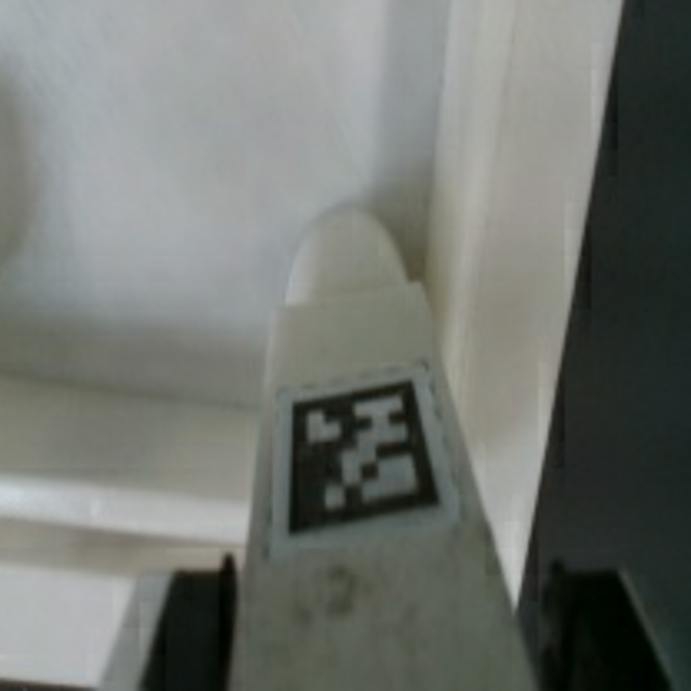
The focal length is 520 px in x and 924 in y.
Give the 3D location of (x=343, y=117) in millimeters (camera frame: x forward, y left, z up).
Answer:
(127, 0, 31)

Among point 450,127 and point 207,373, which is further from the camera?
point 207,373

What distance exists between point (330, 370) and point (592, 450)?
0.100 meters

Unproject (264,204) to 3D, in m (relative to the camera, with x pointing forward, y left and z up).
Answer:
(0.132, 0.020, 0.020)

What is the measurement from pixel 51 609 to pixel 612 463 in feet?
0.499

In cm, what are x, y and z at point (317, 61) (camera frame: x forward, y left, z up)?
(12.4, 0.7, 3.8)

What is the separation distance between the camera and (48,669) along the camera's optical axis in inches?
5.13

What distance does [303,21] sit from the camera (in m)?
0.122

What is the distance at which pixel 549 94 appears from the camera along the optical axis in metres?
0.102

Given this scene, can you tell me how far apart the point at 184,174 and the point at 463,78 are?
6.8 centimetres

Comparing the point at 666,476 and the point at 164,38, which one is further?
the point at 666,476

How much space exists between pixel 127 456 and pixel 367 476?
3.18 inches

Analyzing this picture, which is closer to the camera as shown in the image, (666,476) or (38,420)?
(38,420)

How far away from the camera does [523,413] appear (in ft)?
0.389

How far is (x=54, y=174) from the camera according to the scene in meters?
0.129

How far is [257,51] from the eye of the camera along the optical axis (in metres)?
0.123

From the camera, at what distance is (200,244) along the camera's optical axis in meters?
0.134

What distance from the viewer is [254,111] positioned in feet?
0.415

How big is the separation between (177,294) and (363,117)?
0.054 meters

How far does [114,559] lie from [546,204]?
0.352 ft

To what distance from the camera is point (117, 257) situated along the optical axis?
13.5 centimetres
